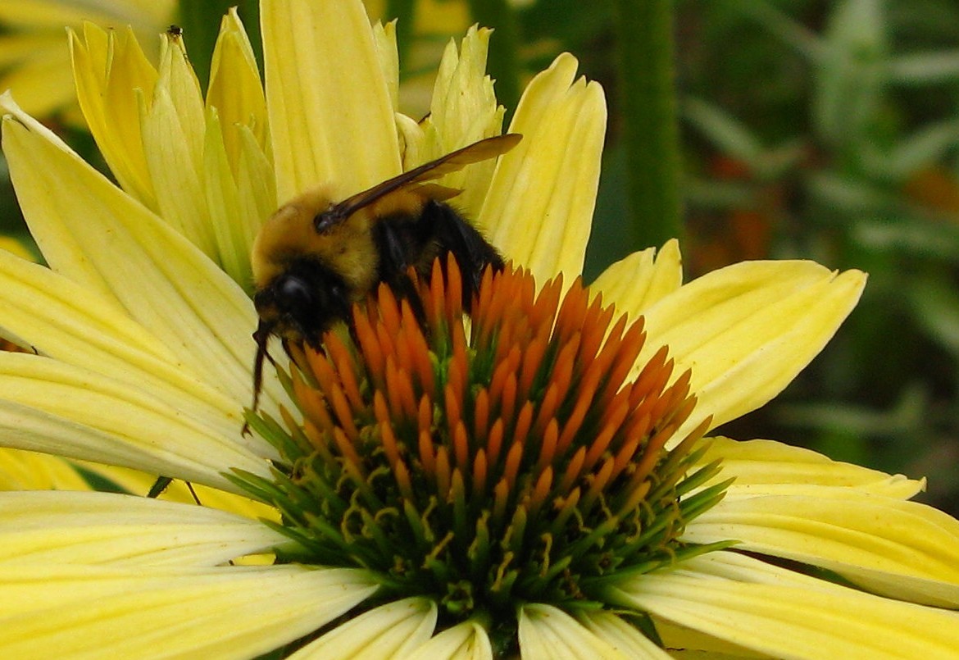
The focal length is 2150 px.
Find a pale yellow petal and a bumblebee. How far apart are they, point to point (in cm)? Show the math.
Pale yellow petal: pixel (748, 330), depth ~ 14.0 cm
Bumblebee: pixel (361, 248), depth ~ 12.8 cm
Offset across the image ~ 2.5 cm
Depth offset = 14.0 - 12.8 = 1.2 cm
Total distance = sqrt(offset across the image**2 + depth offset**2) = sqrt(2.5**2 + 1.2**2) = 2.8 cm
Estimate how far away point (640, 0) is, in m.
0.15
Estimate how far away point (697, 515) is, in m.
0.13
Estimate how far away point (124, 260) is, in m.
0.13
